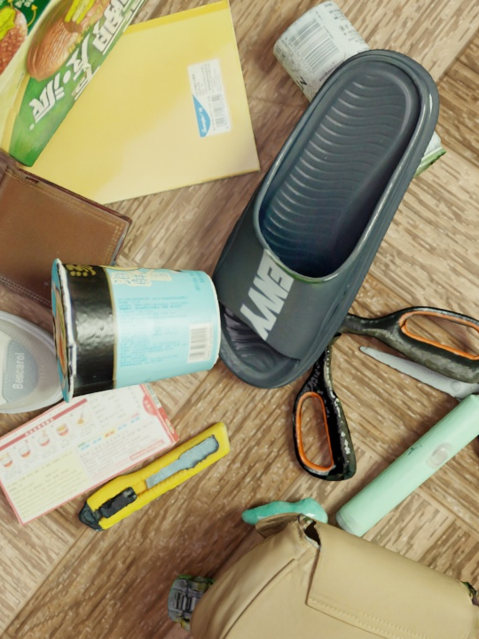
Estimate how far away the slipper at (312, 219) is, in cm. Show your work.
Edges: (400, 52), (237, 377)
Actual size parallel to the image plane ≈ 26.4 cm
Size in pixels = √((400 - 237)² + (377 - 52)²) = 364 px
Focal length ≈ 810 px
Depth = focal length × actual size / size in pixels = 810 × 26.4 / 364 = 58.7 cm
